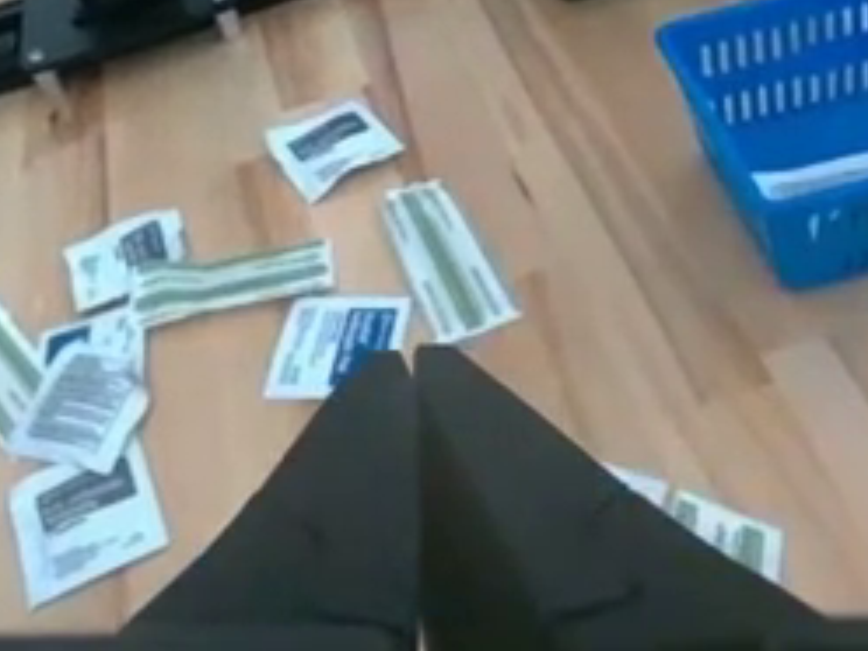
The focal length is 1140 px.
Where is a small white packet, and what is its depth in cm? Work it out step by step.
Position in the image: (337, 141)
Edges: (285, 171), (376, 119)
Size in the image = sqrt((376 - 285)^2 + (171 - 119)^2) = 105 px
Actual size: about 5.0 cm
Depth = focal length * actual size / size in the image = 1140 * 5.0 / 105 = 54.3 cm
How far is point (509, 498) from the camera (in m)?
0.07
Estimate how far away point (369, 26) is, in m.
0.60
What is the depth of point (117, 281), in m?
0.50
